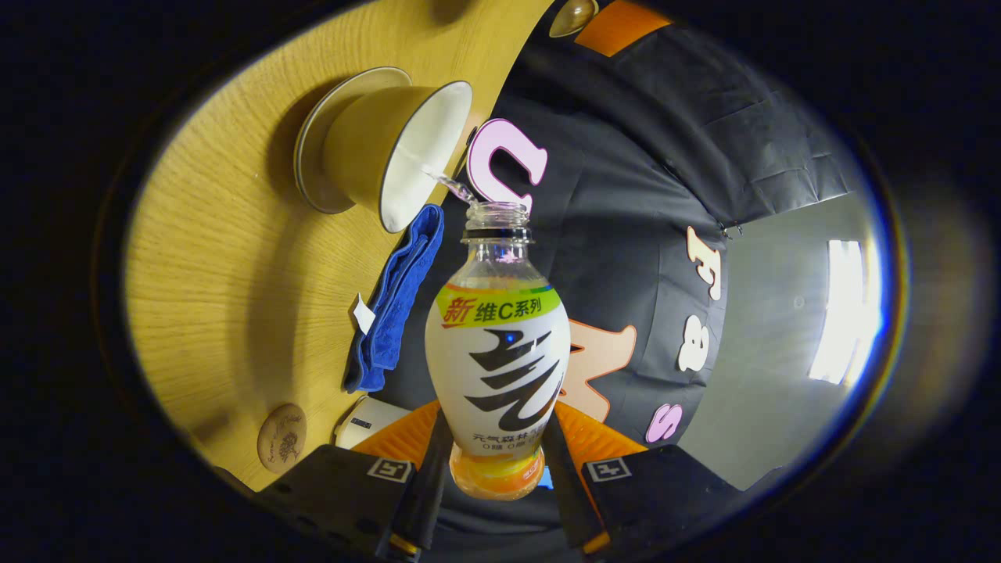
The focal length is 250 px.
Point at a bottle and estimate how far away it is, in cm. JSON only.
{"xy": [498, 325], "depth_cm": 8.2}
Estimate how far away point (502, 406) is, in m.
0.085
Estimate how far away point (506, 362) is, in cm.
8.1
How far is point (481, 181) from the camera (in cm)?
61.7
